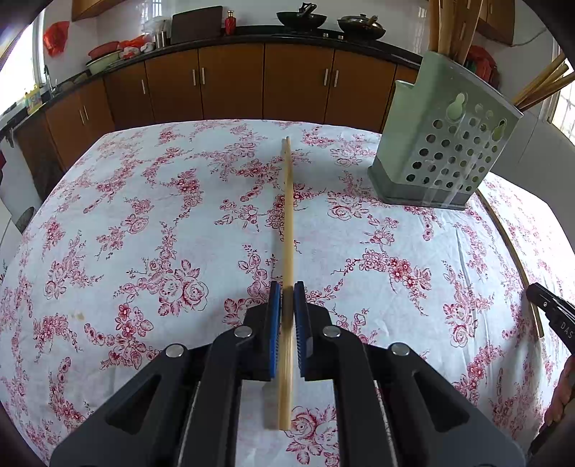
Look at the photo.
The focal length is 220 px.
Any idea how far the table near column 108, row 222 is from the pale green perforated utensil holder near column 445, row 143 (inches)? 11.5
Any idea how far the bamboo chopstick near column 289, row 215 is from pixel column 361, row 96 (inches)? 49.4
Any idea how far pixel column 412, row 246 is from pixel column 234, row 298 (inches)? 5.4
